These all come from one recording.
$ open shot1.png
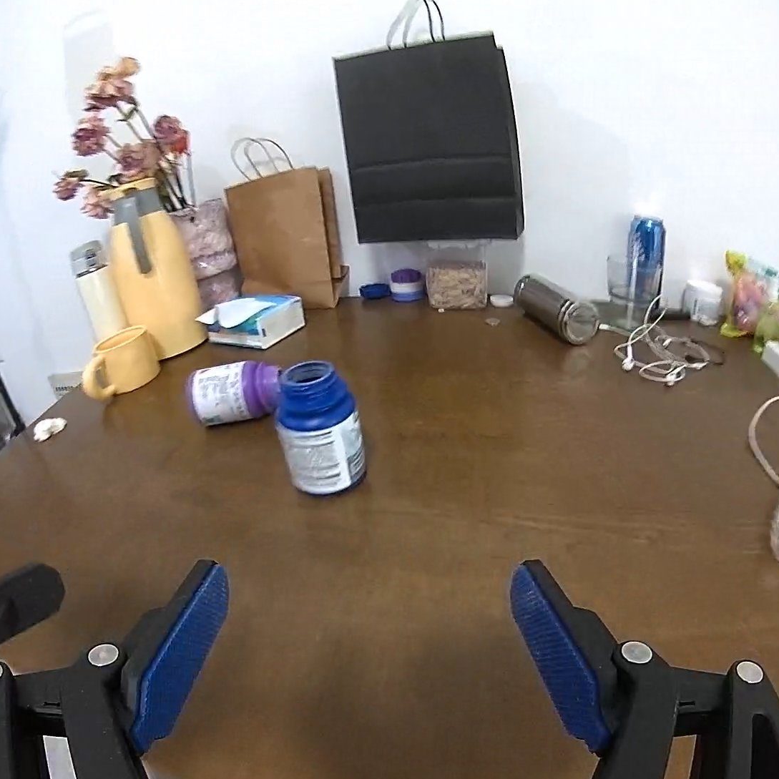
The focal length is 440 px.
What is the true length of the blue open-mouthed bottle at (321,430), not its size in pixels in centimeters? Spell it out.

eleven centimetres

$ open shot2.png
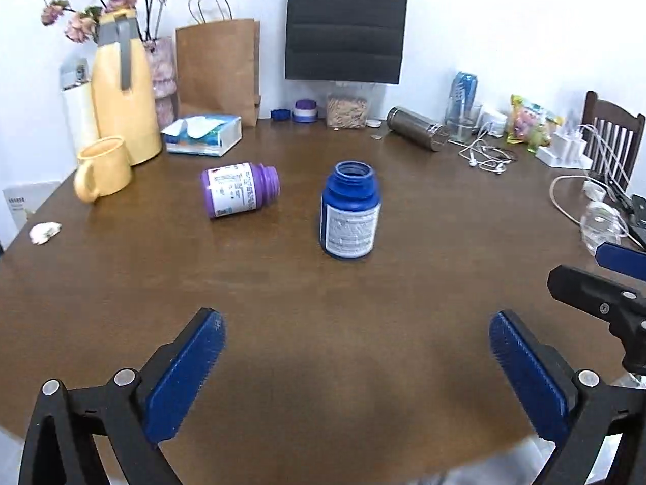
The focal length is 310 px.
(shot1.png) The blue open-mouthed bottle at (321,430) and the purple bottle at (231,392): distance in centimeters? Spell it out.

sixteen centimetres

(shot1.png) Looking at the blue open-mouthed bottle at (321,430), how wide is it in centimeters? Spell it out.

six centimetres

